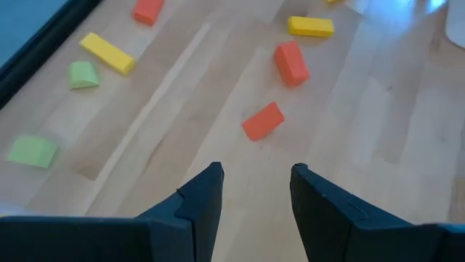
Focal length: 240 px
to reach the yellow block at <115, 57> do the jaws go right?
no
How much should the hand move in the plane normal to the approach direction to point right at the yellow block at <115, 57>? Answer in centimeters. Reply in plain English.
Aligning the claw with the yellow block at <115, 57> in the tool frame takes 17.5 cm to the left and 4.4 cm up.
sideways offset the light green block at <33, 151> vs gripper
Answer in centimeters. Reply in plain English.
The side offset from the fingertips to the light green block at <33, 151> works out to 23.5 cm to the left.
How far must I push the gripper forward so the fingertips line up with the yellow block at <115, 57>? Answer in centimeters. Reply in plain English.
The yellow block at <115, 57> lies ahead of the gripper tips, along the gripper axis, by 24.0 cm.
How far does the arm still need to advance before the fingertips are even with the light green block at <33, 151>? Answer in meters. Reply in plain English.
The approach depth from the fingertips to the light green block at <33, 151> is about 0.140 m.
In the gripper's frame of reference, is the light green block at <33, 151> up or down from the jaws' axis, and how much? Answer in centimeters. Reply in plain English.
The up/down move of the end effector in its own frame that lines it up with the light green block at <33, 151> is 5.2 cm down.
